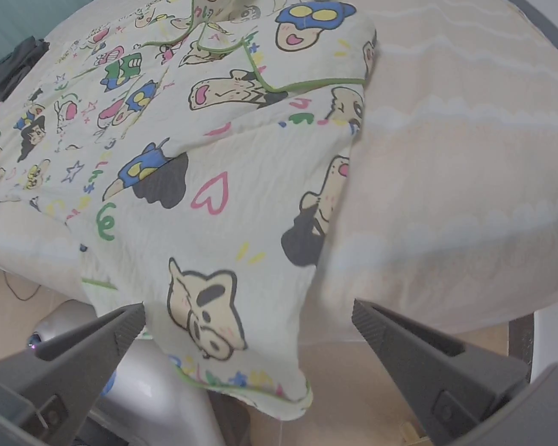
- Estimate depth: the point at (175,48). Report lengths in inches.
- around 6.5 inches
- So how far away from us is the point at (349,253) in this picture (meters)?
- around 0.101 meters
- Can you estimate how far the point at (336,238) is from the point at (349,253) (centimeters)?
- around 0.9 centimeters
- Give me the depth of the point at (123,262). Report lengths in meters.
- around 0.104 meters
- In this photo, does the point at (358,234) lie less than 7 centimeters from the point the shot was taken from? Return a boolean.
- false
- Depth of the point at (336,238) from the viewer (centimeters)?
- around 10.1 centimeters
